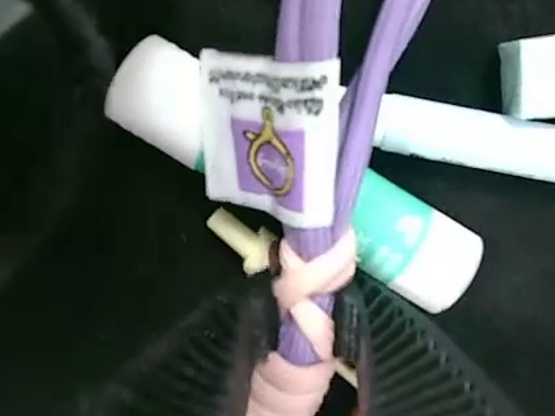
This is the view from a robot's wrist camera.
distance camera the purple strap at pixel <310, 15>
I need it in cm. 10.0cm
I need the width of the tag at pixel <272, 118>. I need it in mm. 27mm
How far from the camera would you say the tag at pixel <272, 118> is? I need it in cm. 10.7cm
